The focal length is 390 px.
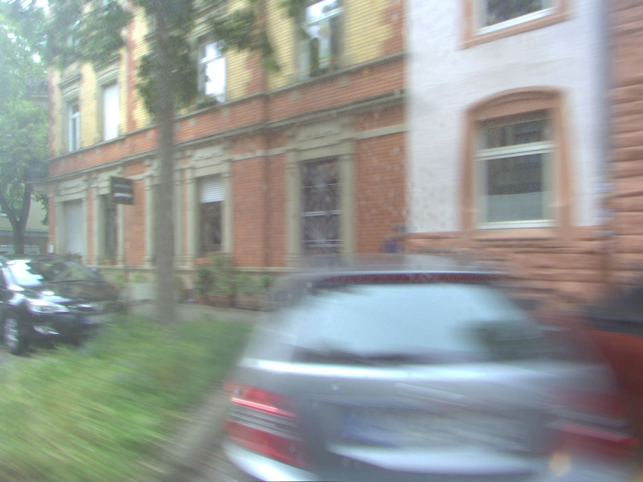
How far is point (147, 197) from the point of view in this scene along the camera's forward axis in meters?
12.0

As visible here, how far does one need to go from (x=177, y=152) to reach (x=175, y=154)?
7cm

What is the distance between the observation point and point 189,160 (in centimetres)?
1103

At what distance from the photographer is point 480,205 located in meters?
7.47

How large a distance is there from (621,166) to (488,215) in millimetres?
1990

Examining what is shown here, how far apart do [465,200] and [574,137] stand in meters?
1.84

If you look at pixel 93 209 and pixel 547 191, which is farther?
pixel 93 209

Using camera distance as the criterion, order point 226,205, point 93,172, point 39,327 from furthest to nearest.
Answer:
point 93,172, point 226,205, point 39,327

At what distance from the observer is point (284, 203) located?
9.39 m

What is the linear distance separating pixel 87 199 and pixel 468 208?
1314cm

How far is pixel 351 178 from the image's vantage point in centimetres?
849

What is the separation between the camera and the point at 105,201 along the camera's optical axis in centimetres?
1381

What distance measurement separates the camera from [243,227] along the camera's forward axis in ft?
32.5

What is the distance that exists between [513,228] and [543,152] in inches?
51.4

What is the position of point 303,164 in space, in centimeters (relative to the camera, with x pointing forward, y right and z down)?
(932, -43, -173)

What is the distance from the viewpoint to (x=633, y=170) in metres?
5.97

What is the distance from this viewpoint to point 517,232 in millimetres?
7026

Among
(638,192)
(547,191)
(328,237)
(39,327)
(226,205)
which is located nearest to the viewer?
(39,327)

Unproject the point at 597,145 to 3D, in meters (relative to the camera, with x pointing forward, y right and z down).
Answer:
(6.41, 4.24, -1.42)

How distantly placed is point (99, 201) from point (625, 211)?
47.8 feet

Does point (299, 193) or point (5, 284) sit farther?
point (299, 193)

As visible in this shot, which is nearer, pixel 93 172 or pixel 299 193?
pixel 299 193

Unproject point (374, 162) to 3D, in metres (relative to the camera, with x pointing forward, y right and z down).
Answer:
(8.27, 1.08, -1.55)
